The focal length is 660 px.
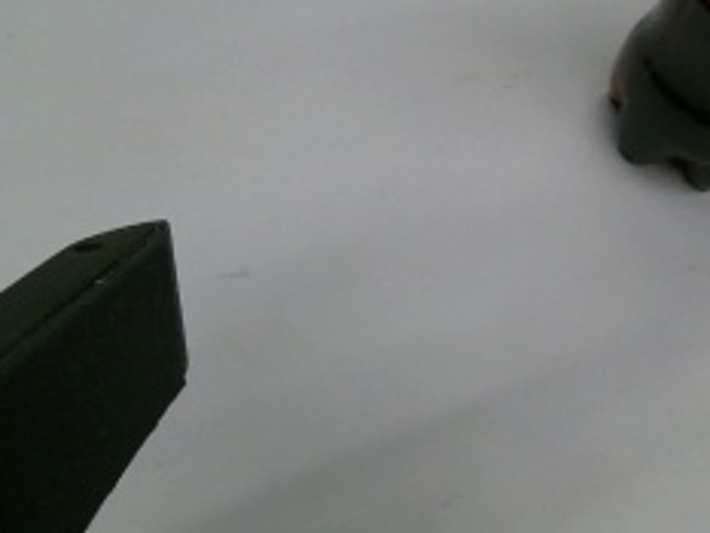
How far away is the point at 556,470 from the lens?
0.164 metres

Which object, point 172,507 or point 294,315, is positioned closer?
point 172,507

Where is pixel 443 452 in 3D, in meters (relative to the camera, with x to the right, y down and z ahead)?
(0.022, 0.046, 0.164)

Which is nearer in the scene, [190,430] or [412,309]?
[190,430]

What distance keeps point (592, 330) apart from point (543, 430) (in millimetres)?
35

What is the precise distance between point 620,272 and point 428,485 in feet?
0.289

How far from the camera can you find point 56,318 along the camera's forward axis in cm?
7.3

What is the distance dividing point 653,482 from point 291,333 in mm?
102

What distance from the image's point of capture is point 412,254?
191mm

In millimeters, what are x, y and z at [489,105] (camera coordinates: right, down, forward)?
(46, -56, 222)

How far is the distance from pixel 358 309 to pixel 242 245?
36 millimetres

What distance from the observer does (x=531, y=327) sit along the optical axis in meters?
0.182

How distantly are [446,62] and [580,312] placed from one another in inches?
4.01

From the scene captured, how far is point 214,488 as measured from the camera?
0.513 feet

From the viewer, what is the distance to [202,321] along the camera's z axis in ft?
0.575

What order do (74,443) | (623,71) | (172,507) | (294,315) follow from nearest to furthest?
(74,443) < (172,507) < (294,315) < (623,71)

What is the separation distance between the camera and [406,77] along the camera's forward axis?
22.5 centimetres

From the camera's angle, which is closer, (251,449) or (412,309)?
(251,449)

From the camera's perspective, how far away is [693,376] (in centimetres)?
17.9

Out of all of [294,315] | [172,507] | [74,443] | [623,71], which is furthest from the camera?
[623,71]

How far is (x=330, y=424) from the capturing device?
165 millimetres

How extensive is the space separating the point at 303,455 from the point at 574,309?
0.281 ft

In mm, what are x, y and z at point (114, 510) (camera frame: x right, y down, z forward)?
(-50, 52, 153)
